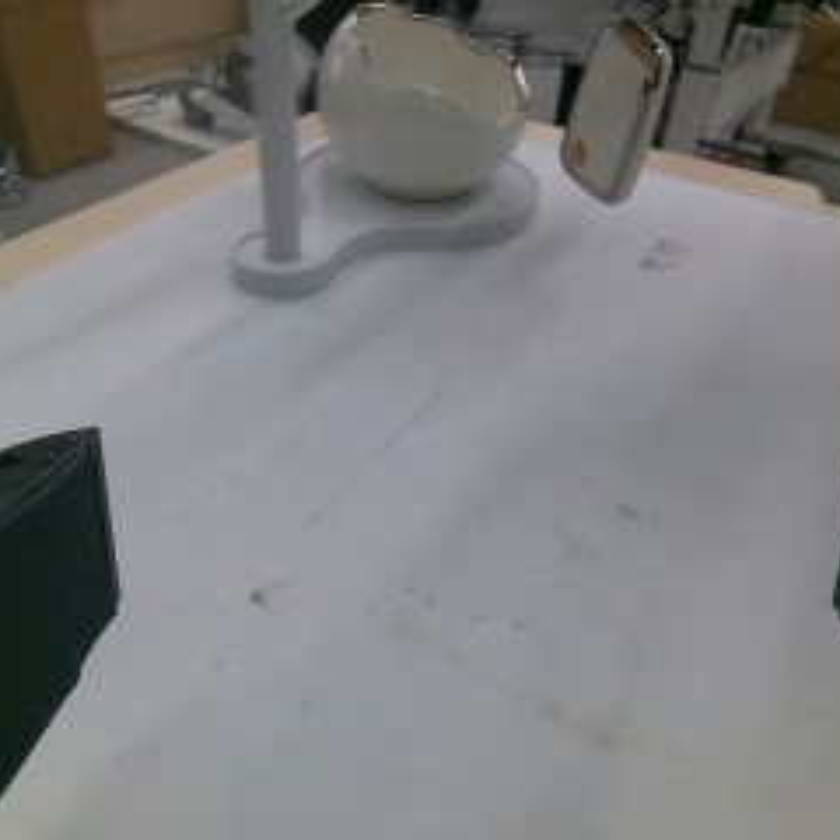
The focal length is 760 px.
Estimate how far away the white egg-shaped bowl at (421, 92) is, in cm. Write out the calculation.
True size ≈ 12.3 cm
Edges: (324, 60), (509, 153)
Apparent size = √((509 − 324)² + (153 − 60)²) = 207 px
Distance = focal length × true size ÷ apparent size = 760 × 12.3 ÷ 207 = 45.2 cm
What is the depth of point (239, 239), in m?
0.433
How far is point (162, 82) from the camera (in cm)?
261.6
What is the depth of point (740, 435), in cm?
34.3
